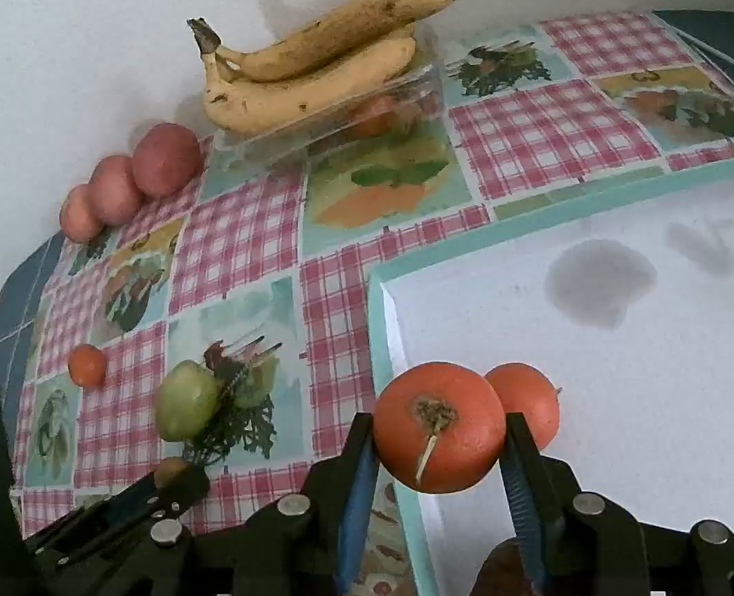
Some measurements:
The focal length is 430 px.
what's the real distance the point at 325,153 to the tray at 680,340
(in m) Approx. 0.29 m.
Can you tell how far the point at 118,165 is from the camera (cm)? Approx. 40 cm.
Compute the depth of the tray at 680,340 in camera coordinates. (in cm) Approx. 16 cm.
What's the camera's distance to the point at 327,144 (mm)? Approx. 331 mm.
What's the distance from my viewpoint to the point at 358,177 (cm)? Approx. 30 cm.
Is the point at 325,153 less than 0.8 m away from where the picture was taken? Yes.
